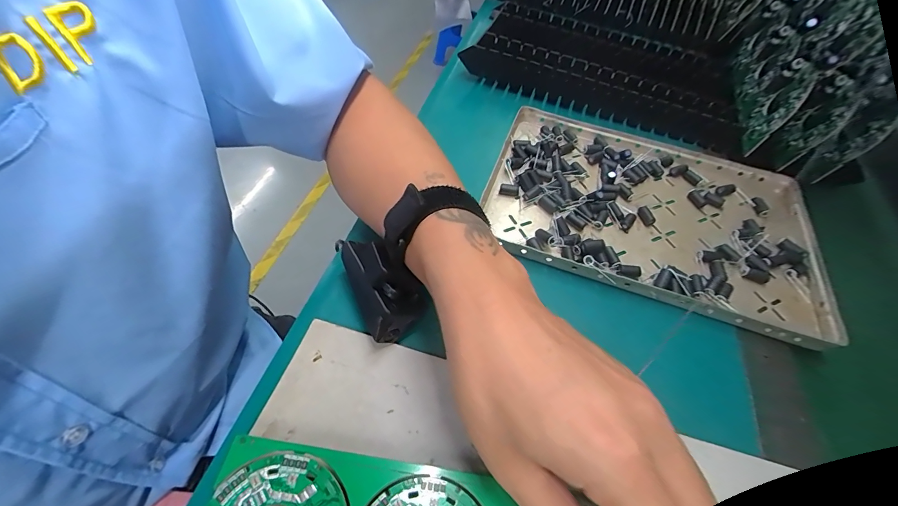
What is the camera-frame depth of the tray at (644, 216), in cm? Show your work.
Edges: (481, 196), (838, 311)
Actual span across the view: about 33.2 cm
Span in the image = sqrt((838 - 481)^2 + (311 - 196)^2) = 375 px
Focal length: about 380 px
Depth = focal length * actual span / span in the image = 380 * 33.2 / 375 = 33.6 cm
